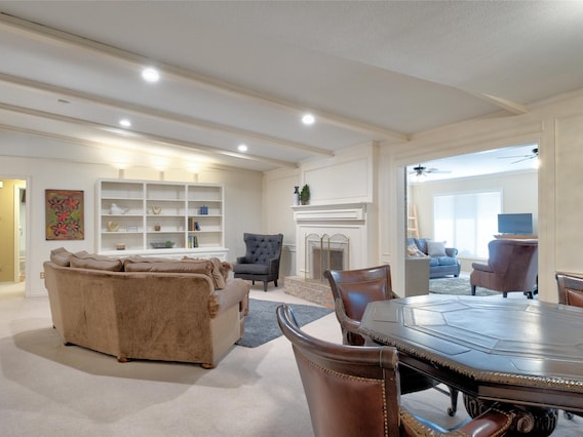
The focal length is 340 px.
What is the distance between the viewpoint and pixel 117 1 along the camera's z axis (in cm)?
212

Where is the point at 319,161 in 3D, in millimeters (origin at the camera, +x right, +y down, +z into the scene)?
(493, -1012, 5992)

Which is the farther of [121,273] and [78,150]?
[78,150]

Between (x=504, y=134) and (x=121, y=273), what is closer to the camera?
(x=121, y=273)

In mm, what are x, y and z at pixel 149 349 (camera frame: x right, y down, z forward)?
(-1222, 1122, 2830)

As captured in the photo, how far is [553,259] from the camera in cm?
320

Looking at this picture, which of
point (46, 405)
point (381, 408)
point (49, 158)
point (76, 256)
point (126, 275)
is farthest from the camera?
point (49, 158)

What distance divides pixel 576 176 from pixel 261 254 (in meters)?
4.81

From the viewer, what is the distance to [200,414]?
2098 mm

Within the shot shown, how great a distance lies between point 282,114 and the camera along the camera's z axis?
405cm

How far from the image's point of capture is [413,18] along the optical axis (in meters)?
1.84

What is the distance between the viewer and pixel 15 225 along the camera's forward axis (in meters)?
6.68

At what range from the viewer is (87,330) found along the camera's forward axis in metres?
3.03

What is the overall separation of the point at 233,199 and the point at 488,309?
6.13 meters

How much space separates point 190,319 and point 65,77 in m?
2.89

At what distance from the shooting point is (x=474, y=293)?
5621mm

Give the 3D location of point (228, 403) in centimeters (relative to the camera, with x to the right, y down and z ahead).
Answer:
(-43, 125, 224)

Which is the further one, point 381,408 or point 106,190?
point 106,190

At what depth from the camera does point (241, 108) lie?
13.0 feet

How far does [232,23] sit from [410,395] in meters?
2.71

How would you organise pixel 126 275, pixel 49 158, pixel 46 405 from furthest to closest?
pixel 49 158 > pixel 126 275 > pixel 46 405

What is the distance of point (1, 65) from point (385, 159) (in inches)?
182

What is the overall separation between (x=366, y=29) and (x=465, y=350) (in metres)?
1.72
